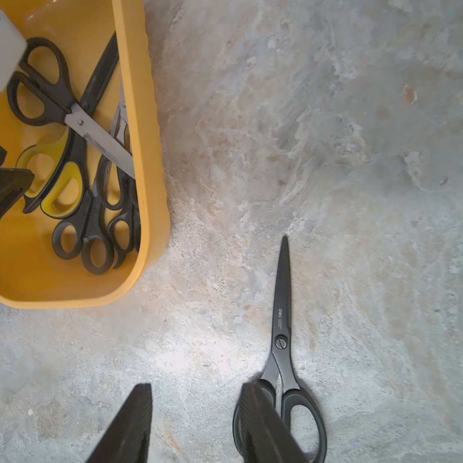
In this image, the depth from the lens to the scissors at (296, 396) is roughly 20.2cm.
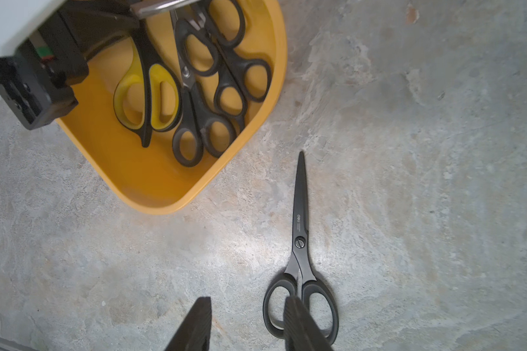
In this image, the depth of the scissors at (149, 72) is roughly 20.0cm.
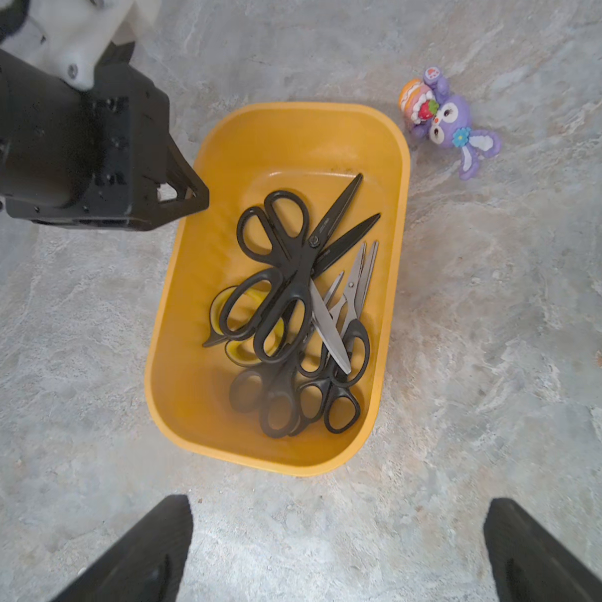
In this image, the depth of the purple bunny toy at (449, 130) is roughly 28.0cm.
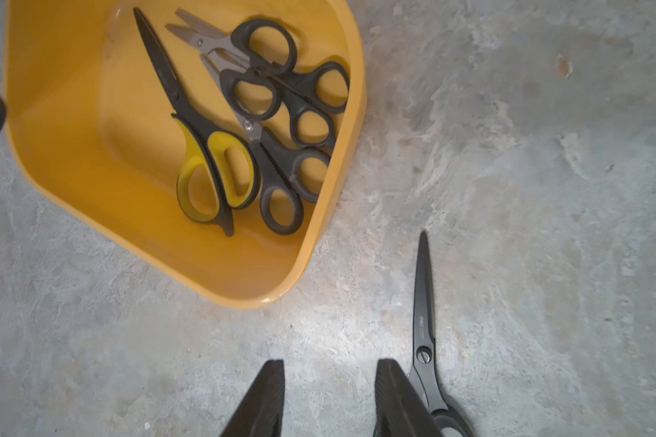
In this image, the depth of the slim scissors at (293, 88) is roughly 20.1cm.
